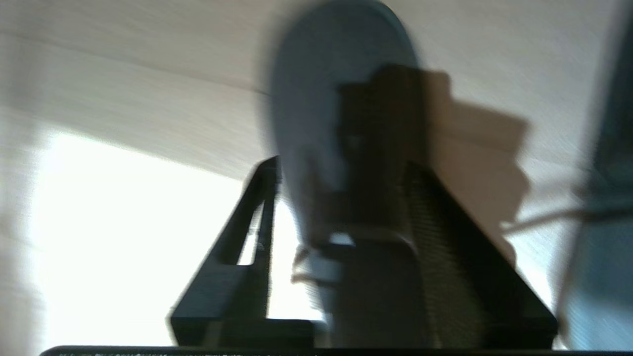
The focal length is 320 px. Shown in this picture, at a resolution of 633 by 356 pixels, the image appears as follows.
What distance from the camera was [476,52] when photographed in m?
0.19

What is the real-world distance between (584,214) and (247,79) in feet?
0.74

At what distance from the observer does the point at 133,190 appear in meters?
0.27

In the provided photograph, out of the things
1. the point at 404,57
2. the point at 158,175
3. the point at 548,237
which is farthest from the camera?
the point at 158,175

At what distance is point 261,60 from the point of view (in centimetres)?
22.5

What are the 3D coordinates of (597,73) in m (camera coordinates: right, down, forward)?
(0.150, -0.056, 0.170)

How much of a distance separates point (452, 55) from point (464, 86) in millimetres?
20

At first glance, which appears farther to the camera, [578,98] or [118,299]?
[118,299]

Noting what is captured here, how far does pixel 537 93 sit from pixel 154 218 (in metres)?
0.28

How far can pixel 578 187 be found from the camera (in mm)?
176

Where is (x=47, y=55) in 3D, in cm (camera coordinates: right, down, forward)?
(-24.5, -11.1, 28.6)

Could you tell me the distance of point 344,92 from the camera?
15.3 cm

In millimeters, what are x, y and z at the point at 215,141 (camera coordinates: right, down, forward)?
(-78, -28, 241)

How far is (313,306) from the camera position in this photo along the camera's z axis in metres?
0.16

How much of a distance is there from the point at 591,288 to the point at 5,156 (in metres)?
0.48

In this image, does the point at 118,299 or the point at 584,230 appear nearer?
the point at 584,230

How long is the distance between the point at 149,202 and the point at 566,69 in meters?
0.30

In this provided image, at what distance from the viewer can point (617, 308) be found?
15.8cm

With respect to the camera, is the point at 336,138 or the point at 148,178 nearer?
the point at 336,138

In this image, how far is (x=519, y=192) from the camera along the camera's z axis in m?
0.18

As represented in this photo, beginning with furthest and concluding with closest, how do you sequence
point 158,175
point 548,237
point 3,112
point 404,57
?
point 3,112 > point 158,175 > point 548,237 > point 404,57

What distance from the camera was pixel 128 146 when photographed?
26.6 cm

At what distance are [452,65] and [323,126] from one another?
0.320 feet
